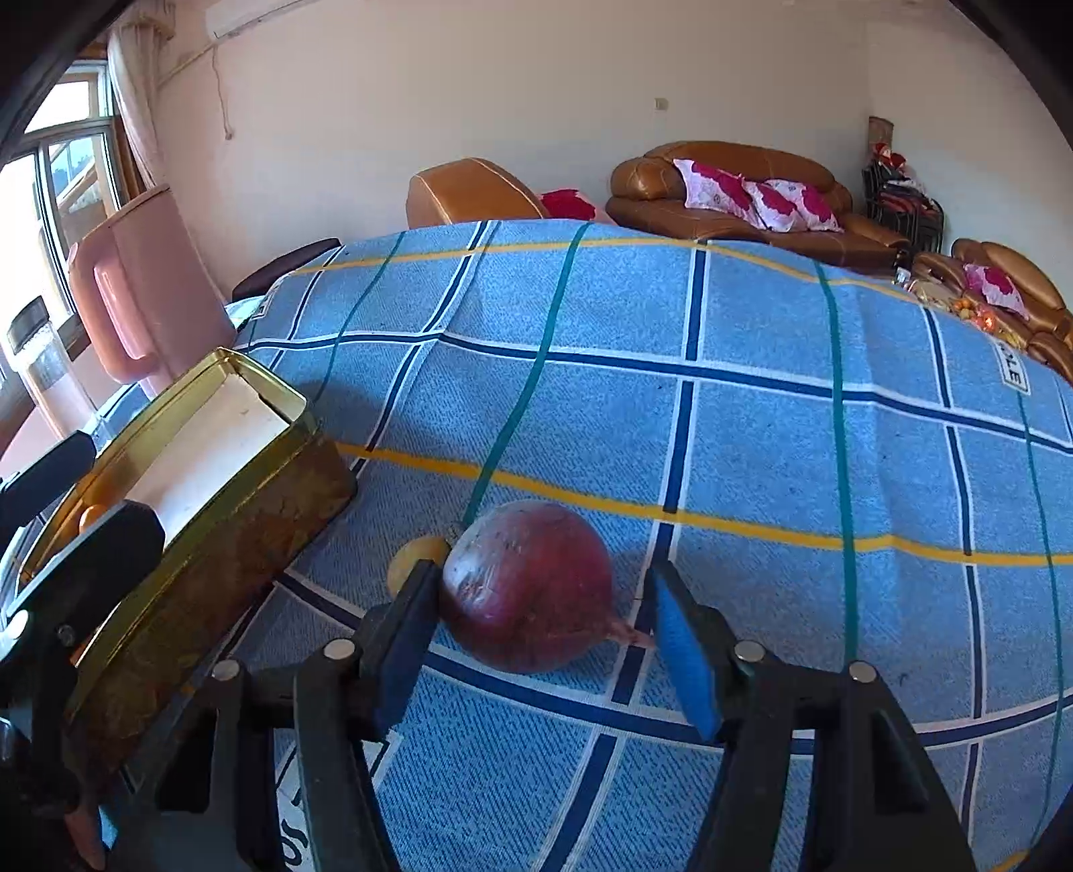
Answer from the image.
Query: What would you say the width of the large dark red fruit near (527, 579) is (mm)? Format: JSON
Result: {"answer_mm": 47}
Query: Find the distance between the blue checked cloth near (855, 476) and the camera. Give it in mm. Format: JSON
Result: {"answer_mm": 143}
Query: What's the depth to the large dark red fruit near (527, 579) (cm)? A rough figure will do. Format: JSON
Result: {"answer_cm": 10}
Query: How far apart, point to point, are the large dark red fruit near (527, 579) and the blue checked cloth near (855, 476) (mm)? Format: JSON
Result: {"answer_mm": 150}
